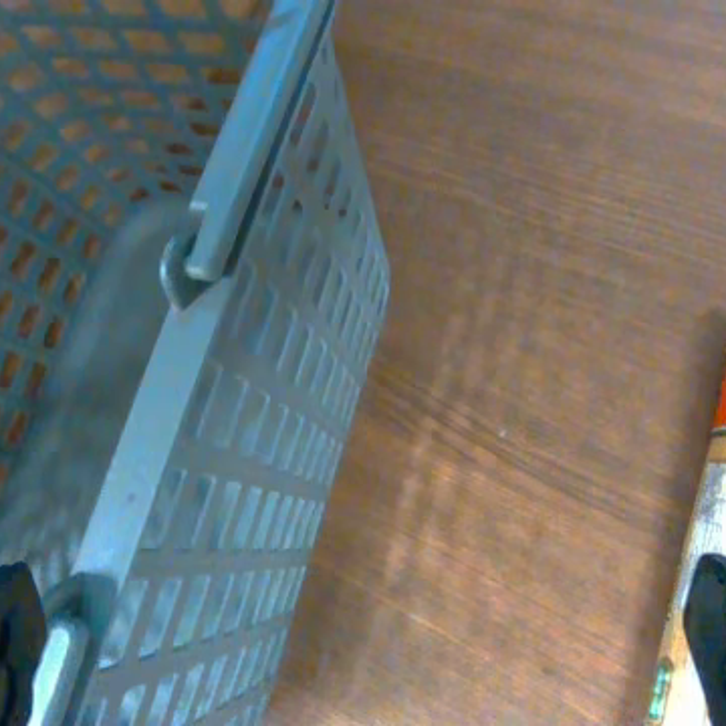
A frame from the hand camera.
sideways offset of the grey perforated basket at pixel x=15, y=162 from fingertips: 213 millimeters to the left
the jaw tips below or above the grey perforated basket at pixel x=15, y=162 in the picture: below
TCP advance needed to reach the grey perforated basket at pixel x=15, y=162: 332 millimeters
